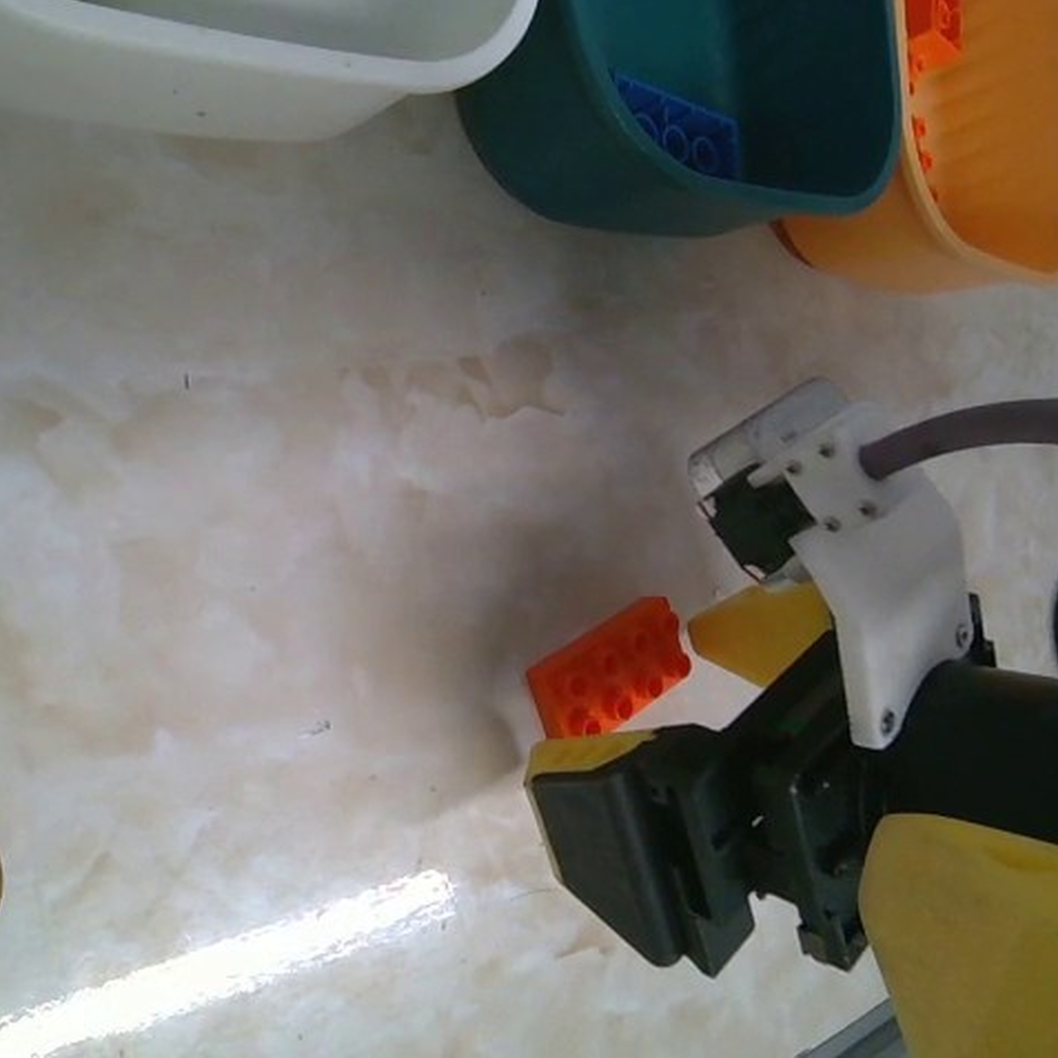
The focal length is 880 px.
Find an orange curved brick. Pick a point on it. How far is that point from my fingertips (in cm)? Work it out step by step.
Where the fingertips would meet: pixel (432, 851), depth ≈ 9.4 cm
Orange curved brick: pixel (588, 686), depth ≈ 28.4 cm
Forward = object depth - fingertip depth = 28.4 - 9.4 = 19.0 cm
Right of the fingertips ≈ 5.3 cm
Down from the fingertips ≈ 1.6 cm
Total distance = √(forward² + right² + down²) = √(19.0² + 5.3² + 1.6²) = 19.8 cm
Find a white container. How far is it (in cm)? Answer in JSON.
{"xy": [214, 65], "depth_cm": 15.8}
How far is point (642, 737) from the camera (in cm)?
22.2
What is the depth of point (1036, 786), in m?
0.175
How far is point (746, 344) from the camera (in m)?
0.360
